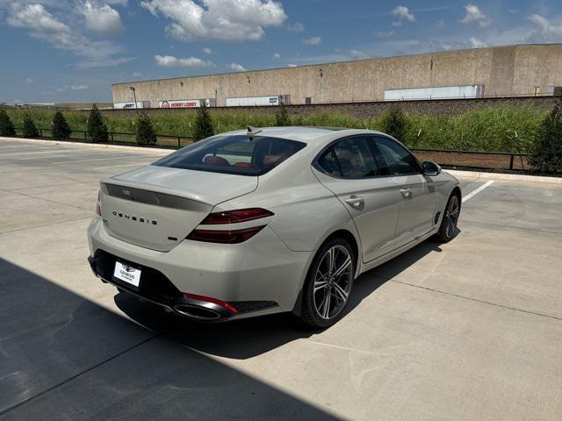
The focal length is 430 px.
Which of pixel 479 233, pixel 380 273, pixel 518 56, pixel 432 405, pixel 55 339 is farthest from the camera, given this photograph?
pixel 518 56

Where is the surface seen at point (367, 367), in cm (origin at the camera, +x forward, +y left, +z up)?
(283, -58, -105)

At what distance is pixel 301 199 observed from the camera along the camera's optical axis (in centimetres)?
302

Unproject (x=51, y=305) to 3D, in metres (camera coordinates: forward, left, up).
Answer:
(3.68, 1.99, -0.83)

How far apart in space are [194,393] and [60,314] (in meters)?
1.65

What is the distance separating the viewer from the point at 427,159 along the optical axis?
1741 centimetres

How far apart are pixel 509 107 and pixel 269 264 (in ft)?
75.7

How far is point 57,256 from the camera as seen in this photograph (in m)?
4.91

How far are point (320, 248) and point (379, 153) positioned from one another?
1526mm

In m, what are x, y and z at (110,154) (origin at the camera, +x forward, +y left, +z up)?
(18.70, 7.51, 2.45)

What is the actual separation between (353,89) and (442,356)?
190ft

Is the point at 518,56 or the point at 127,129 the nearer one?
the point at 127,129

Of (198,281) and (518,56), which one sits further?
(518,56)

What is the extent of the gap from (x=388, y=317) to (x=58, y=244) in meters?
4.15

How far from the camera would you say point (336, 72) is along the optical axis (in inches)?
2295

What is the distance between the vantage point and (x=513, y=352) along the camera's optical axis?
3.04 meters

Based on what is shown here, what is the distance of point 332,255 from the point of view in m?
3.30

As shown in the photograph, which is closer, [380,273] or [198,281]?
[198,281]

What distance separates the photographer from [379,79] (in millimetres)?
55594

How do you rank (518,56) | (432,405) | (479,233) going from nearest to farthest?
(432,405) → (479,233) → (518,56)

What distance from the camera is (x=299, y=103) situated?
6269 centimetres

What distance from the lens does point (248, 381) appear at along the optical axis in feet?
8.79

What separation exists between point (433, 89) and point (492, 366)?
52425 millimetres
